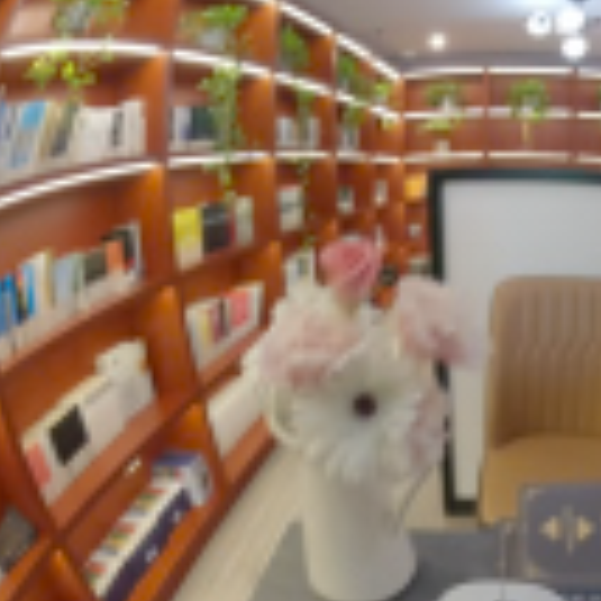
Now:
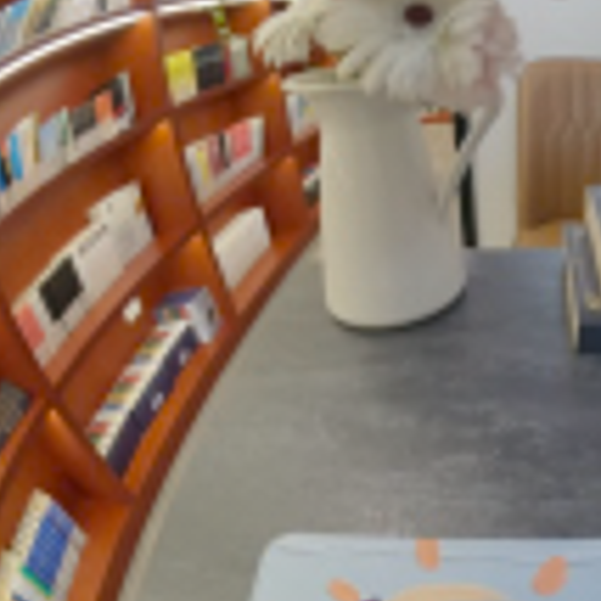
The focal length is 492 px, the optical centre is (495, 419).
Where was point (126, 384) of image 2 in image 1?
[123, 532]
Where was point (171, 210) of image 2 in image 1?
[172, 374]
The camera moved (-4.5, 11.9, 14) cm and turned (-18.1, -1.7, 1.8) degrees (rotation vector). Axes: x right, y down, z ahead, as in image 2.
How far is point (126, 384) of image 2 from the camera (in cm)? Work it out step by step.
Same point in image 1: (123, 532)
Lens distortion: too large to triangulate
Estimated depth ≈ 127.0 cm
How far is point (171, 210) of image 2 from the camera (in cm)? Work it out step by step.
Same point in image 1: (172, 374)
Lens distortion: too large to triangulate
Estimated depth ≈ 127.1 cm
